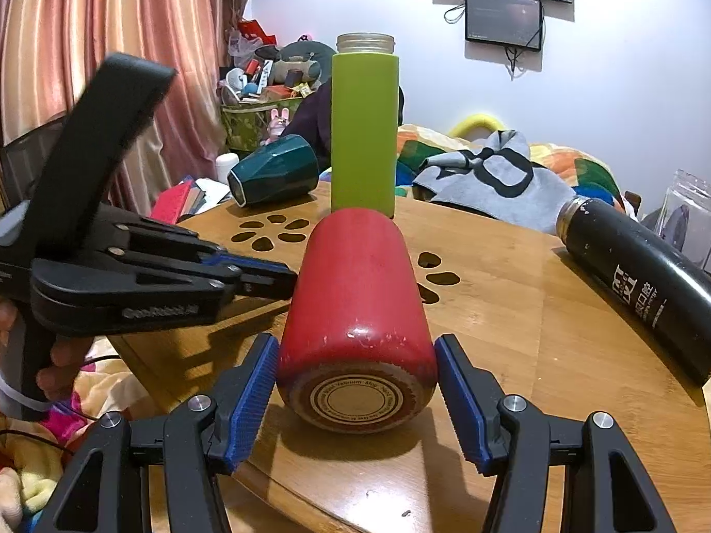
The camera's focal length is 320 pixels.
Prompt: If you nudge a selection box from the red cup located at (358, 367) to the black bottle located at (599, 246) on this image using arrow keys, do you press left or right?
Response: right

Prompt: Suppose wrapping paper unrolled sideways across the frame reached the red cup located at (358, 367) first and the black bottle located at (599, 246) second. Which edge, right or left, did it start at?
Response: left

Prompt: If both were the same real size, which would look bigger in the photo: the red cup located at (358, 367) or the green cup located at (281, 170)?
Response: the red cup

